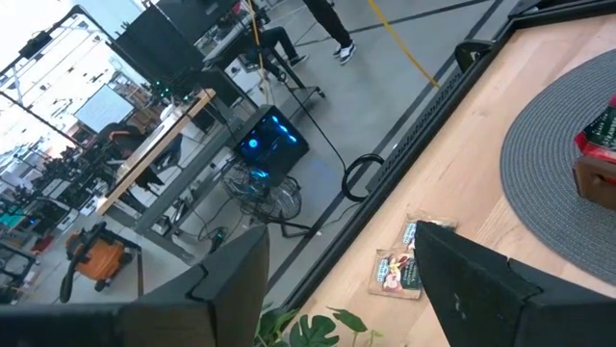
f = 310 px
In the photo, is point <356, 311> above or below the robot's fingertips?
below
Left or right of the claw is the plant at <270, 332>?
left
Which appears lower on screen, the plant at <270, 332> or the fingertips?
the plant at <270, 332>
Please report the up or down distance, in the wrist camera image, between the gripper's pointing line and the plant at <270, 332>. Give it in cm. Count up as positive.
-22.8
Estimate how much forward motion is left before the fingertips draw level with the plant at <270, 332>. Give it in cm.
17.2
